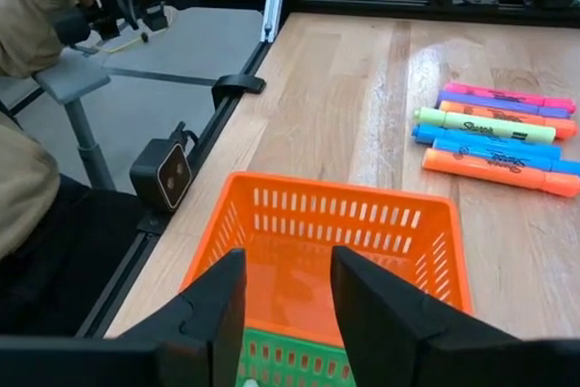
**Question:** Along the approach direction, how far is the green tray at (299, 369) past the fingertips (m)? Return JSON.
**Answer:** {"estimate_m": 0.059}

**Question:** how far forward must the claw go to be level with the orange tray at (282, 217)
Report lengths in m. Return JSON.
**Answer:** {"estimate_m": 0.162}

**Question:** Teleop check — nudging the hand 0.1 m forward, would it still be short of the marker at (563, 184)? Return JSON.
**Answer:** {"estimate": true}

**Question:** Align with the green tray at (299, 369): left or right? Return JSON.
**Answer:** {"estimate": "right"}

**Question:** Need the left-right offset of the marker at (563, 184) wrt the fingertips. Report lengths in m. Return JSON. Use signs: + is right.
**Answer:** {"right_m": 0.244}

